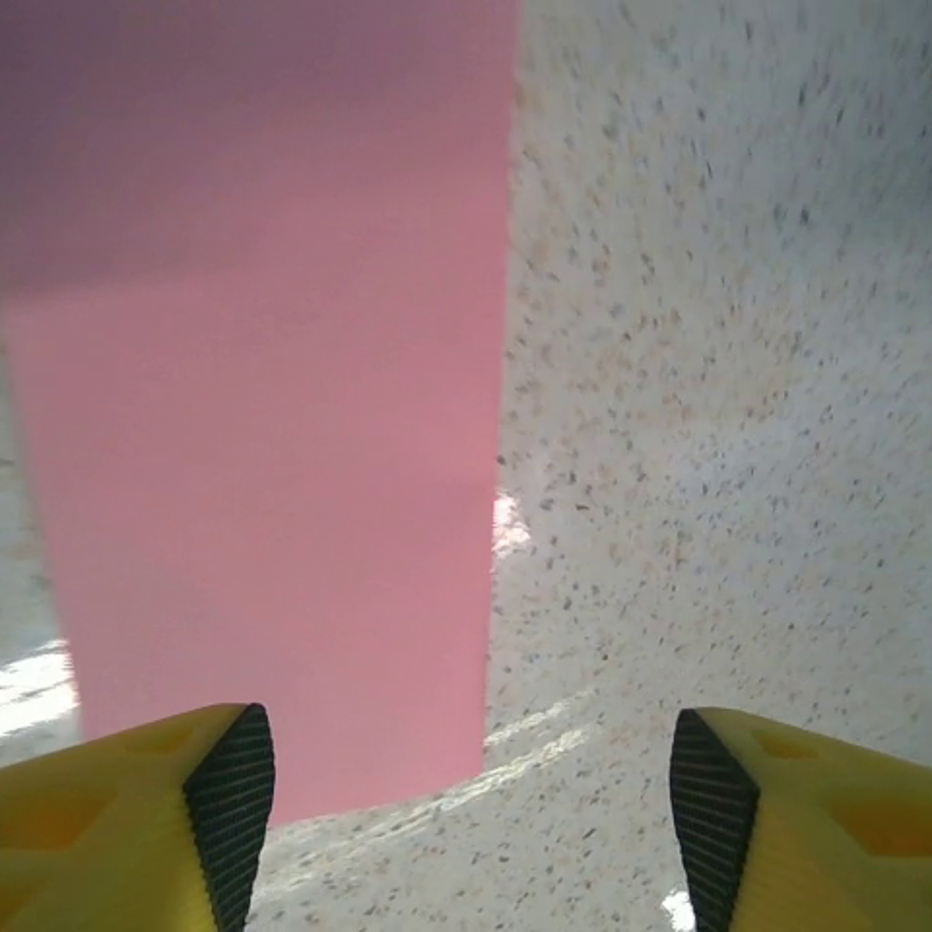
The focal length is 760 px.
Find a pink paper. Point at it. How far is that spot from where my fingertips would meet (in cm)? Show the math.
Where the fingertips would meet: at (470, 742), depth ≈ 9.3 cm
Pink paper: at (241, 202), depth ≈ 14.9 cm
Ahead = object depth - fingertip depth = 14.9 - 9.3 = 5.6 cm
Right of the fingertips ≈ -4.4 cm
Down from the fingertips ≈ -8.6 cm
Distance = √(ahead² + right² + down²) = √(5.6² + (-4.4)² + (-8.6)²) = 11.2 cm
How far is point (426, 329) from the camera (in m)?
0.174
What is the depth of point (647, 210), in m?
0.191
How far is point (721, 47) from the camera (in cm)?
18.5
